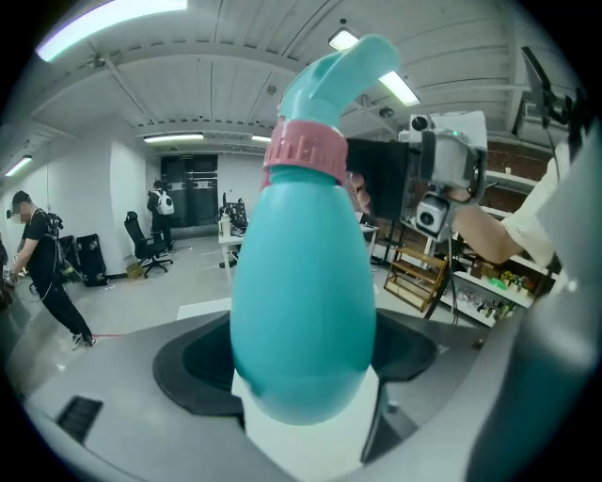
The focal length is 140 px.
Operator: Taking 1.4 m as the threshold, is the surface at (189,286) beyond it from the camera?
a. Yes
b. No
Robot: a.
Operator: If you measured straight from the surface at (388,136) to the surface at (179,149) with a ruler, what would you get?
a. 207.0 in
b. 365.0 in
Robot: a.
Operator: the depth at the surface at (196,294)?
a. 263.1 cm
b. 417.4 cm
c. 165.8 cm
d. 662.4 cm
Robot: c.
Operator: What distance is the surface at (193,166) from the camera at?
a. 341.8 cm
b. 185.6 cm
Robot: a.
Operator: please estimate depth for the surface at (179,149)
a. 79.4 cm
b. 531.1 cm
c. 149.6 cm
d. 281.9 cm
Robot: d.
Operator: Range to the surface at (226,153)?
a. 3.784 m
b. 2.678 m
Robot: a.
